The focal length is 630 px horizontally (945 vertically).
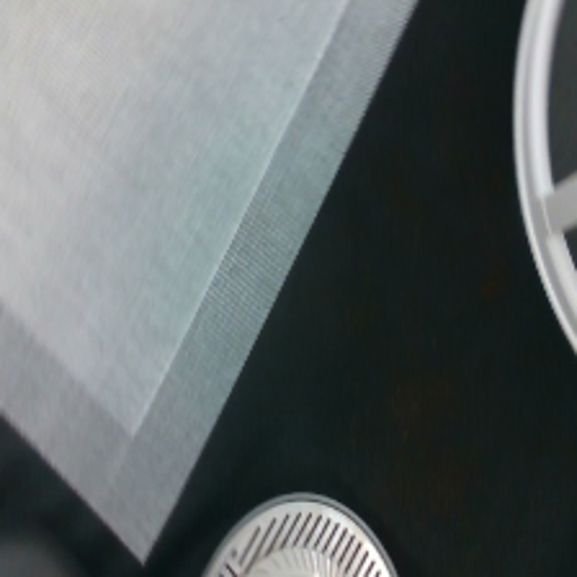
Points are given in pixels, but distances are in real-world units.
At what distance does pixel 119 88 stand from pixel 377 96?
0.187m

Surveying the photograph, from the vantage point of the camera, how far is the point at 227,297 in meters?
0.451

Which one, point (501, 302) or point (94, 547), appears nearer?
point (94, 547)

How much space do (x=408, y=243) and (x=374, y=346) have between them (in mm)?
56

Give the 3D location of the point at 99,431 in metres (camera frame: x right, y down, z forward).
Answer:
(-0.137, 0.065, 0.438)

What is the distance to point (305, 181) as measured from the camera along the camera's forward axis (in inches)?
18.11

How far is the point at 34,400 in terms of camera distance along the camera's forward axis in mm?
436

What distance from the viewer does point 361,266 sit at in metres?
0.458

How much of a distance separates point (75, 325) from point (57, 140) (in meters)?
0.089

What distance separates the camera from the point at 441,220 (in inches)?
18.29

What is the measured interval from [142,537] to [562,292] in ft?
1.024

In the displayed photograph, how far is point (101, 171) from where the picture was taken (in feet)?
1.480

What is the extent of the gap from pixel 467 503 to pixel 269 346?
15.9 centimetres

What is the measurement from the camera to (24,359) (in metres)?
0.438

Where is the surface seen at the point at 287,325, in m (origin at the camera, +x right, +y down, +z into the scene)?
(-0.008, 0.018, 0.452)

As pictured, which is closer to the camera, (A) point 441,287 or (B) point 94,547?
(B) point 94,547

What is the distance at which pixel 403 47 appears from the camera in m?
0.472

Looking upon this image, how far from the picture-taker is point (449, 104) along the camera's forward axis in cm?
47.1

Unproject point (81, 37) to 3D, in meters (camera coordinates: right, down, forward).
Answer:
(-0.155, -0.120, 0.456)

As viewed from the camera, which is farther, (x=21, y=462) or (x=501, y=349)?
(x=501, y=349)

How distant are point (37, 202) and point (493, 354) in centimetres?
33.2
